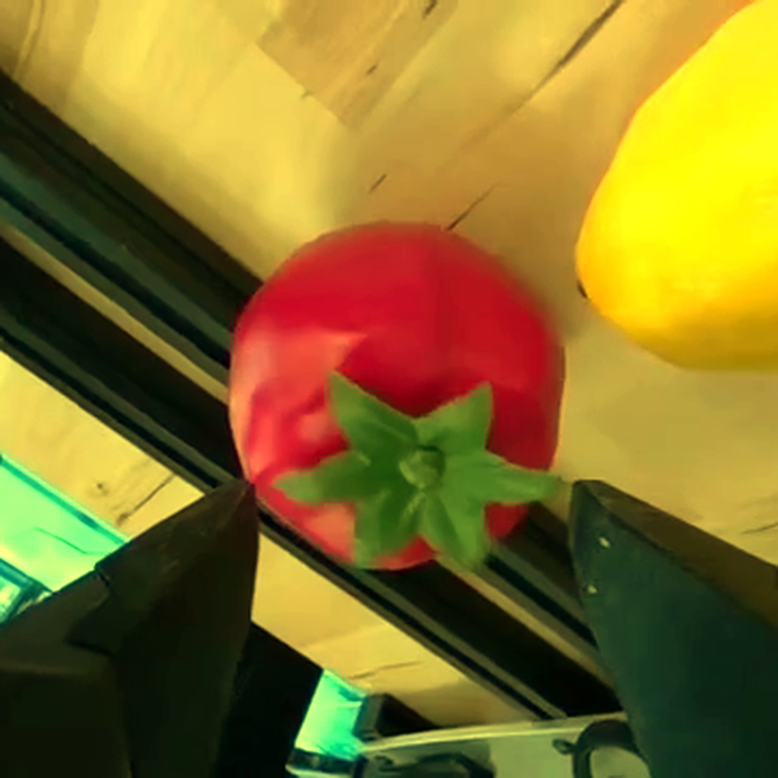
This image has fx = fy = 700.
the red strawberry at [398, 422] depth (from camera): 11 centimetres.
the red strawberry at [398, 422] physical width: 6 centimetres.
